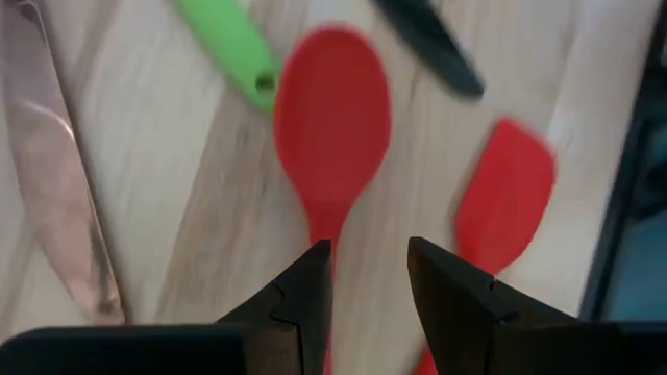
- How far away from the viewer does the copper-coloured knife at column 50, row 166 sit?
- 108 mm
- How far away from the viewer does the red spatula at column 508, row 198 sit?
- 141 mm
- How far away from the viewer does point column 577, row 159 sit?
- 153 mm
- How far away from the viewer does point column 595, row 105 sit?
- 154 mm
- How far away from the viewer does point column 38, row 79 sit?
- 107 mm
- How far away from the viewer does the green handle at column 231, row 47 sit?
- 111 mm
